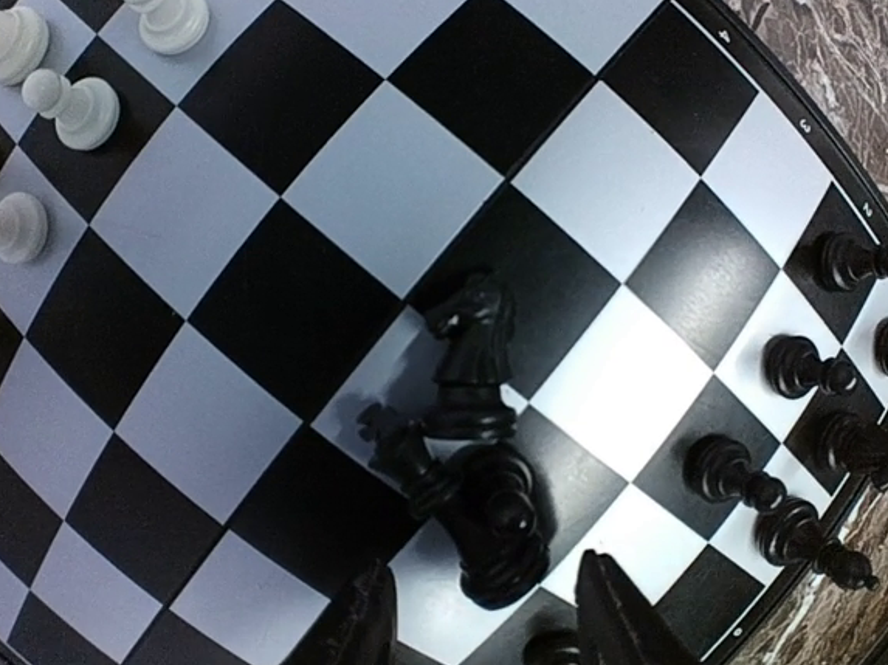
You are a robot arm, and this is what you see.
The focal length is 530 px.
[request] Work out where to send the fingers, relative to themselves, to reach the chessboard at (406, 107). Give it in mm.
[reply] left: 16 millimeters, up: 81 millimeters, forward: 45 millimeters
